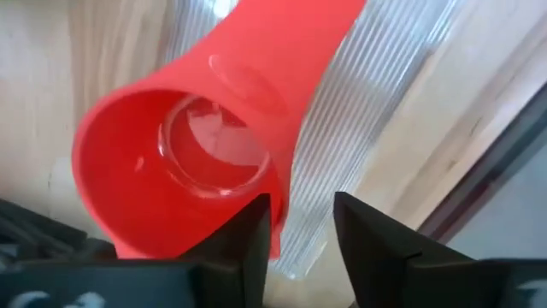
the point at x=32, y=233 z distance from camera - 19.3 cm
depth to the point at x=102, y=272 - 3.5 cm
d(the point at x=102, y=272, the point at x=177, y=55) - 13.1 cm
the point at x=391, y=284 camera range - 6.4 cm
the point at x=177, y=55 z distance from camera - 14.4 cm
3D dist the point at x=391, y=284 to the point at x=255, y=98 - 6.3 cm
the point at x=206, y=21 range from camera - 13.5 cm
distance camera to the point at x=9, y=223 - 19.4 cm
